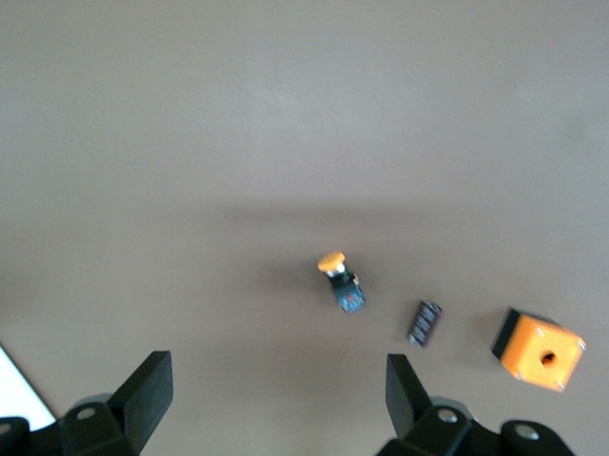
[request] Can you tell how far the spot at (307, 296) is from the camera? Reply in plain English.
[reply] From the viewpoint of this photo, the spot at (307, 296) is 54.0 cm away.
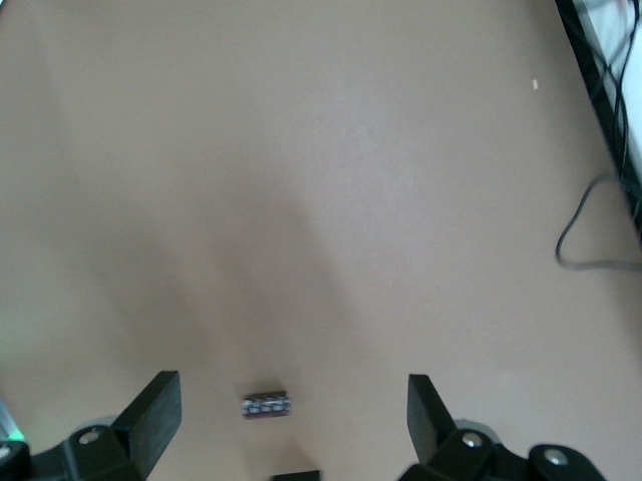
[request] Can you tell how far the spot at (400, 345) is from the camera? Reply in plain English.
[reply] From the viewpoint of this photo, the spot at (400, 345) is 54.0 cm away.
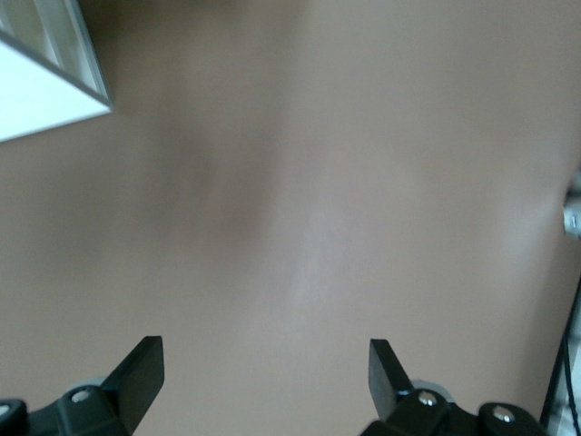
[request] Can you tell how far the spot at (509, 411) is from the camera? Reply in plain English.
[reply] From the viewpoint of this photo, the spot at (509, 411) is 9.5 cm away.
